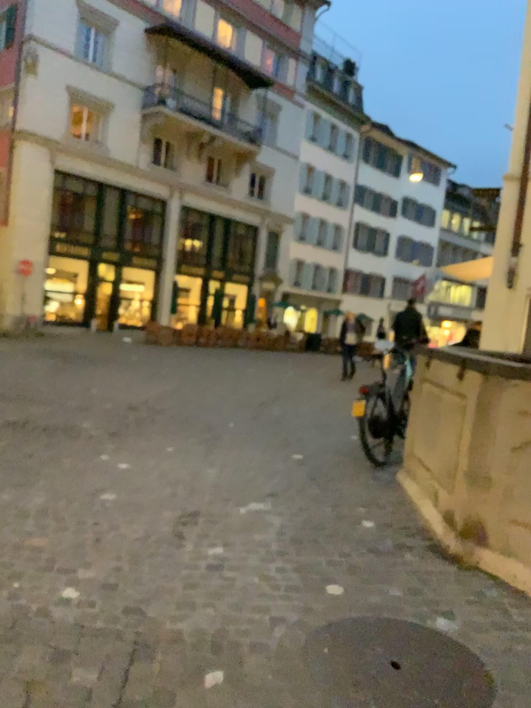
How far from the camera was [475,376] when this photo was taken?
3.34 meters

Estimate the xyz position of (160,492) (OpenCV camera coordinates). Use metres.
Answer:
(-0.70, 0.99, 4.03)

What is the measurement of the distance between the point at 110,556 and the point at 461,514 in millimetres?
1944

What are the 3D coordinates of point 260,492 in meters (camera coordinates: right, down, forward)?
(-0.03, 1.03, 4.20)

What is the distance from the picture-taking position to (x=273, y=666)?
2223 mm

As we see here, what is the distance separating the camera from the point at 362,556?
323 cm

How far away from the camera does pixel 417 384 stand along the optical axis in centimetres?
439

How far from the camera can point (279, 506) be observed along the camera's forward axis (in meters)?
3.95

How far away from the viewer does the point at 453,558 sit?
3236 millimetres

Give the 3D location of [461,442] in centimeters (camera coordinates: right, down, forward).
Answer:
(115, 56, 347)

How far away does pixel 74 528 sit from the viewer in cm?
329

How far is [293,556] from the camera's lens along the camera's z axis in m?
3.18

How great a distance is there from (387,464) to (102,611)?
2.97 m

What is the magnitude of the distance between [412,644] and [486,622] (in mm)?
433

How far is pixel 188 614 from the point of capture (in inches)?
100

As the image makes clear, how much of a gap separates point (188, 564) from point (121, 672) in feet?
2.88
